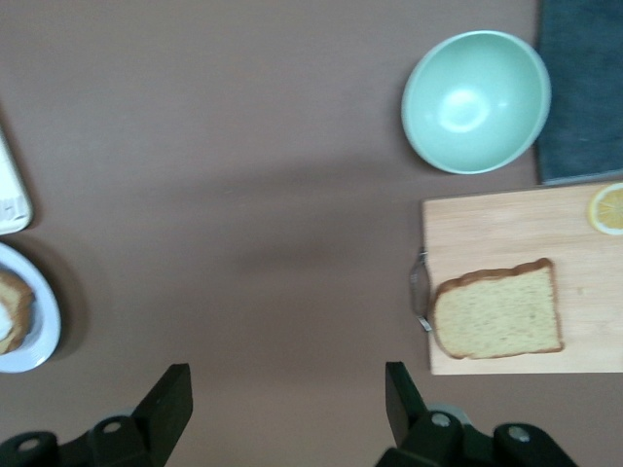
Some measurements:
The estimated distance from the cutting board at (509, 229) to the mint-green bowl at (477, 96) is 15.3 cm.
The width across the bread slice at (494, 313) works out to 13.9 cm.
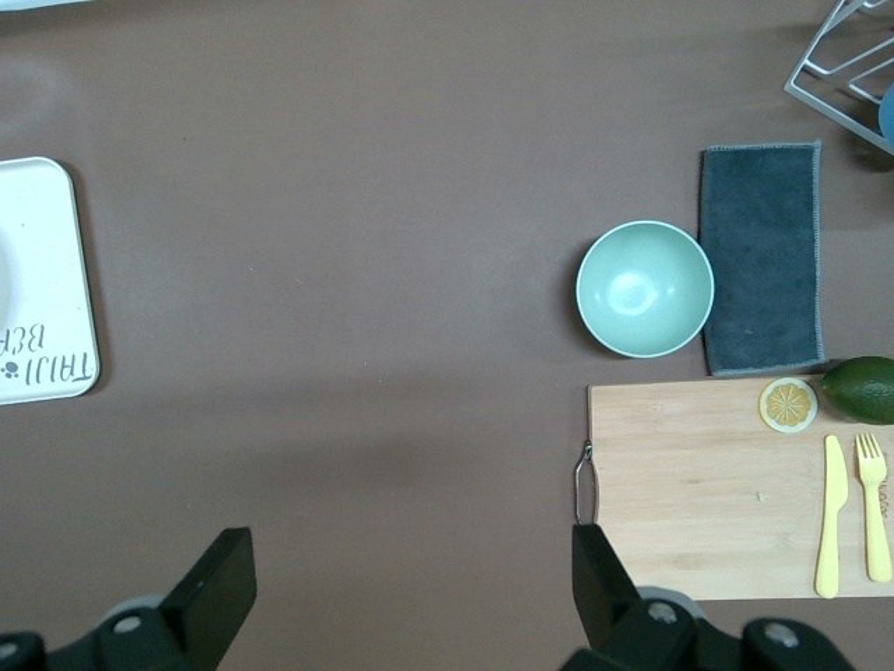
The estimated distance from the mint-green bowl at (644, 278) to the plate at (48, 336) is 65.3 cm.
